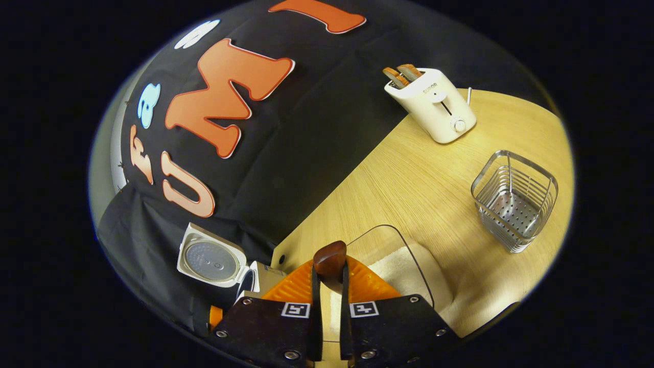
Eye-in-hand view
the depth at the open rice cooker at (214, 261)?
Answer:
The open rice cooker at (214, 261) lies at roughly 0.408 m from the camera.
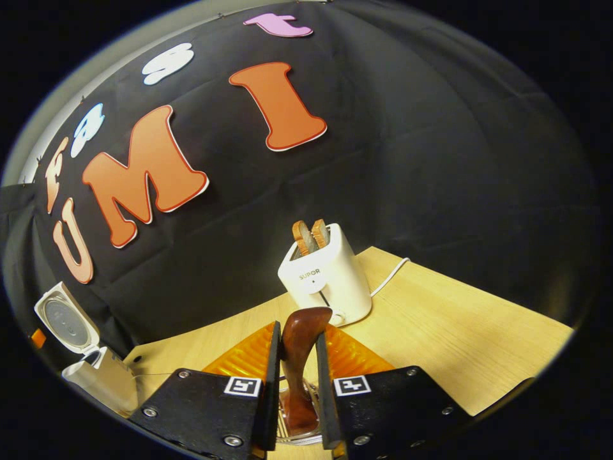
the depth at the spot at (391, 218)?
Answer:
The spot at (391, 218) lies at roughly 0.547 m from the camera.
